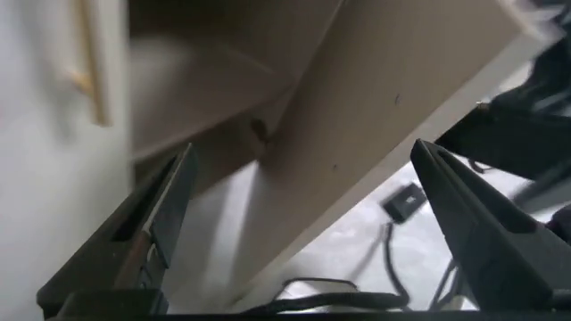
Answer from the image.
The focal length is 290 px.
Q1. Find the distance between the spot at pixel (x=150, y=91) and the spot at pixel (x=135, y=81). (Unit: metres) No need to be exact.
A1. 0.03

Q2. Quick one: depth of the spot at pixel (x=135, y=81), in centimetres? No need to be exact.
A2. 46

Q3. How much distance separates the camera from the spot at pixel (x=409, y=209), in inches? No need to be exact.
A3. 41

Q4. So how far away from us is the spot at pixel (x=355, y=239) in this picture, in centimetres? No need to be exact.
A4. 94

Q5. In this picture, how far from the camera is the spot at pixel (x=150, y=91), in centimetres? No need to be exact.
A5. 46

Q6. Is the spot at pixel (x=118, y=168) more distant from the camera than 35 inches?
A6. No.

